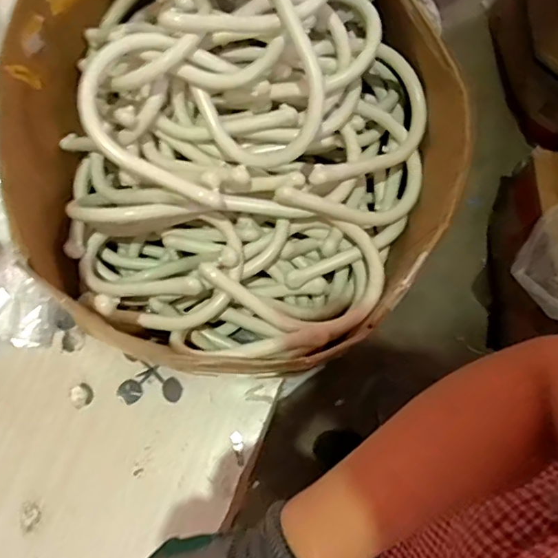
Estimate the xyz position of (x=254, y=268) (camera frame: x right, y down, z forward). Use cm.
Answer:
(-3.4, -1.7, 76.5)

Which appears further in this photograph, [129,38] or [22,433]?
[22,433]

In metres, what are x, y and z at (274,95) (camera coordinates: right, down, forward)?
(-0.006, -0.252, 0.720)

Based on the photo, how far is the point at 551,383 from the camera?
340 millimetres

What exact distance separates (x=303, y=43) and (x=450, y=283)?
3.909ft

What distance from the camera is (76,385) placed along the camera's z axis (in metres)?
0.88

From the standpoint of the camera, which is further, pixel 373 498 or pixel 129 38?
pixel 129 38

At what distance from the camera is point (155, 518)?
84.4 centimetres

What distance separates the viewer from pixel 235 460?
86.4 cm

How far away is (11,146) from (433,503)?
0.60m

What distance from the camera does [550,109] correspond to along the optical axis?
162.6 cm

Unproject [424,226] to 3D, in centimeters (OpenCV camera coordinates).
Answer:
(21.5, -8.0, 79.1)

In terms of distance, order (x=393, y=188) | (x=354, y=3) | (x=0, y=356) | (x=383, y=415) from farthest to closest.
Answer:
(x=383, y=415), (x=0, y=356), (x=393, y=188), (x=354, y=3)

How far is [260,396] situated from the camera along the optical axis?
882 millimetres

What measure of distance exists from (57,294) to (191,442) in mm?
391

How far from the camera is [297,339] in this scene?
0.65 meters

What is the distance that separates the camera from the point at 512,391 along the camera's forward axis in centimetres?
35.3

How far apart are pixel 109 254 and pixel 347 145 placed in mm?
417

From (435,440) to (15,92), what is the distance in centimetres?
63.6

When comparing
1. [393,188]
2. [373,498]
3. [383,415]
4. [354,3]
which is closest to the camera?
[373,498]

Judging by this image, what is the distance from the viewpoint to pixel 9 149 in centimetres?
63.7

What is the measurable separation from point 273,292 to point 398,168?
10.56 inches

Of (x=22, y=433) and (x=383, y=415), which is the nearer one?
(x=22, y=433)
